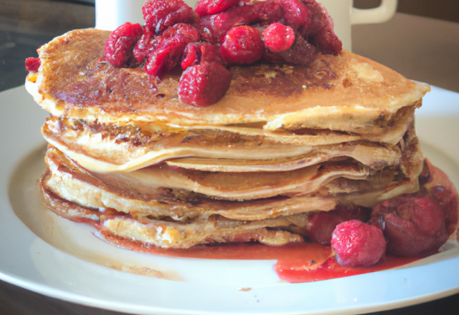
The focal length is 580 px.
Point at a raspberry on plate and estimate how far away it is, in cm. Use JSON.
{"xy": [411, 225], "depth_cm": 18.3}
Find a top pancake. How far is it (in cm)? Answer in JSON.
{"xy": [244, 100], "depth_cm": 17.8}
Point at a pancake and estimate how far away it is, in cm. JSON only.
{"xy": [221, 147], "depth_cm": 17.7}
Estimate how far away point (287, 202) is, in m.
0.19
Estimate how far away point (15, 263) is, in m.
0.17
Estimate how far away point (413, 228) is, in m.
0.18
